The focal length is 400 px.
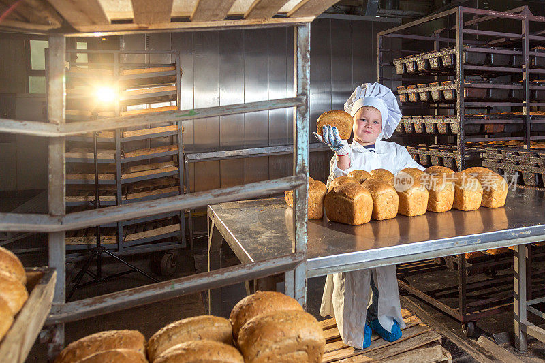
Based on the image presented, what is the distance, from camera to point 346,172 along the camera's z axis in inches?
93.0

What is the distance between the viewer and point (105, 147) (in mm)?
5172

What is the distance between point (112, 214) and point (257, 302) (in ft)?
1.44

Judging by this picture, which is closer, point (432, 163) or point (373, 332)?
point (373, 332)

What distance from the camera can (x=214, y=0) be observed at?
3.02 ft

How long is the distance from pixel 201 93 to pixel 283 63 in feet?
4.51

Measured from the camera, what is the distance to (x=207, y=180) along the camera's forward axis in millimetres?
6043

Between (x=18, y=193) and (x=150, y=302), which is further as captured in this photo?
(x=18, y=193)

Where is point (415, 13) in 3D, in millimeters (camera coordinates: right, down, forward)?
(2448, -2874, 6871)

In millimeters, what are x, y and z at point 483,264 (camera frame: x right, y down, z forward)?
(1521, 600, 2891)

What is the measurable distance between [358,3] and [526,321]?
602 cm

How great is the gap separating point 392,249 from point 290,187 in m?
0.48

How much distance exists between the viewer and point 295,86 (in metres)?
1.15

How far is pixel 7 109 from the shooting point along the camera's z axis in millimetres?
6777

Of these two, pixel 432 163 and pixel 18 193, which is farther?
pixel 18 193

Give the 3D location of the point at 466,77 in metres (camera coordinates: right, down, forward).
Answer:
(3.10, -1.65, 6.40)

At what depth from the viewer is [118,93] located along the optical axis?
3.71m

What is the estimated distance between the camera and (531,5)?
6.71 m

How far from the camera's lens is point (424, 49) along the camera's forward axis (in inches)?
277

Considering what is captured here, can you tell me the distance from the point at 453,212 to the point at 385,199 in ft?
1.25

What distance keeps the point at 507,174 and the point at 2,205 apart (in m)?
6.93

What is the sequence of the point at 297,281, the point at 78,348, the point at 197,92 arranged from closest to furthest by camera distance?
the point at 78,348 < the point at 297,281 < the point at 197,92

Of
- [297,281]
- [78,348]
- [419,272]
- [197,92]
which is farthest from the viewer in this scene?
[197,92]
